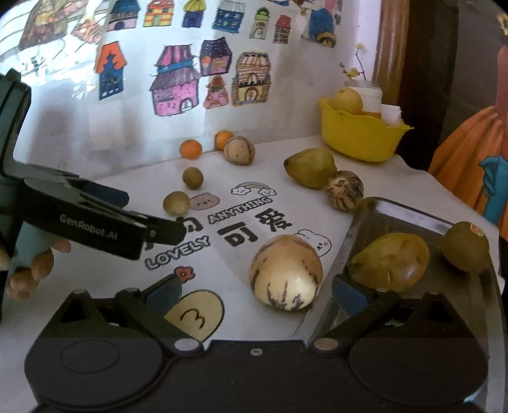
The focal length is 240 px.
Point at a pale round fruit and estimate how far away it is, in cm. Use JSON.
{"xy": [286, 268], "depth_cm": 14.5}
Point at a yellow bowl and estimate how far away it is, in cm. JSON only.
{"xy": [360, 137], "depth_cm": 39.1}
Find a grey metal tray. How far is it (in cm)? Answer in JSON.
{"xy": [390, 220], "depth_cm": 27.9}
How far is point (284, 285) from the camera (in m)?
0.144
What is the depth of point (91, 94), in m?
0.229
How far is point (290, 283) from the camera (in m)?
0.143
